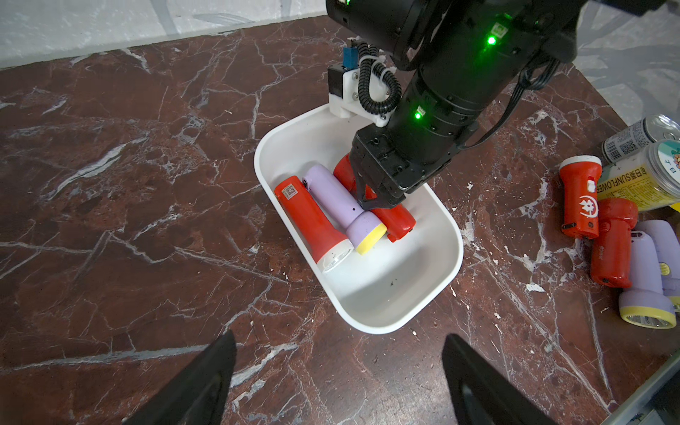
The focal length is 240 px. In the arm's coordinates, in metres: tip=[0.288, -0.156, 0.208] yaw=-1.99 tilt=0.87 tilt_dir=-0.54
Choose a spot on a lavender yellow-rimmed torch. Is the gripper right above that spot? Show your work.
Lavender yellow-rimmed torch: pixel (340, 197)
Spot straight below the gripper: (313, 327)
Offset right in the picture ≈ 0.026 m
Offset up in the picture ≈ 0.141 m
Picture right, in the arm's axes = (cos(yaw), sin(yaw)) = (cos(-1.99), sin(-1.99)) = (-0.407, -0.913)
Picture up, in the arm's axes = (-sin(yaw), cos(yaw)) = (0.913, -0.407)
Move = offset right * picture right + offset up * picture up = 0.026 * (-0.407, -0.913) + 0.141 * (0.913, -0.407) = (0.118, -0.081) m
New position = tip + move = (0.288, -0.156) + (0.118, -0.081) = (0.406, -0.237) m
Distance to move = sqrt(0.118^2 + (-0.081)^2) = 0.143 m
Lined up (within 0.02 m)? 0.143 >= 0.02, so no
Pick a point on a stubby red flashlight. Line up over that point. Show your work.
Stubby red flashlight: pixel (397, 219)
Spot straight below the gripper: (313, 327)
Offset right in the picture ≈ 0.098 m
Offset up in the picture ≈ 0.115 m
Picture right, in the arm's axes = (cos(yaw), sin(yaw)) = (cos(-1.99), sin(-1.99)) = (-0.407, -0.913)
Picture up, in the arm's axes = (-sin(yaw), cos(yaw)) = (0.913, -0.407)
Move = offset right * picture right + offset up * picture up = 0.098 * (-0.407, -0.913) + 0.115 * (0.913, -0.407) = (0.065, -0.136) m
New position = tip + move = (0.288, -0.156) + (0.065, -0.136) = (0.353, -0.292) m
Distance to move = sqrt(0.065^2 + (-0.136)^2) = 0.151 m
Lined up before moving (within 0.02 m)? 0.151 >= 0.02, so no
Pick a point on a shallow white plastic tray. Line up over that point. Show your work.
Shallow white plastic tray: pixel (386, 290)
Spot straight below the gripper: (313, 327)
Offset right in the picture ≈ 0.090 m
Offset up in the picture ≈ 0.039 m
Picture right, in the arm's axes = (cos(yaw), sin(yaw)) = (cos(-1.99), sin(-1.99)) = (-0.407, -0.913)
Picture up, in the arm's axes = (-sin(yaw), cos(yaw)) = (0.913, -0.407)
Move = offset right * picture right + offset up * picture up = 0.090 * (-0.407, -0.913) + 0.039 * (0.913, -0.407) = (-0.001, -0.098) m
New position = tip + move = (0.288, -0.156) + (-0.001, -0.098) = (0.287, -0.254) m
Distance to move = sqrt((-0.001)^2 + (-0.098)^2) = 0.098 m
Lined up before moving (within 0.02 m)? 0.098 >= 0.02, so no
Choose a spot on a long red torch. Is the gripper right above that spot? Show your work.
Long red torch: pixel (309, 217)
Spot straight below the gripper: (313, 327)
Offset right in the picture ≈ -0.012 m
Offset up in the picture ≈ 0.112 m
Picture right, in the arm's axes = (cos(yaw), sin(yaw)) = (cos(-1.99), sin(-1.99)) = (-0.407, -0.913)
Picture up, in the arm's axes = (-sin(yaw), cos(yaw)) = (0.913, -0.407)
Move = offset right * picture right + offset up * picture up = -0.012 * (-0.407, -0.913) + 0.112 * (0.913, -0.407) = (0.107, -0.035) m
New position = tip + move = (0.288, -0.156) + (0.107, -0.035) = (0.395, -0.191) m
Distance to move = sqrt(0.107^2 + (-0.035)^2) = 0.113 m
Lined up (within 0.02 m)? 0.113 >= 0.02, so no
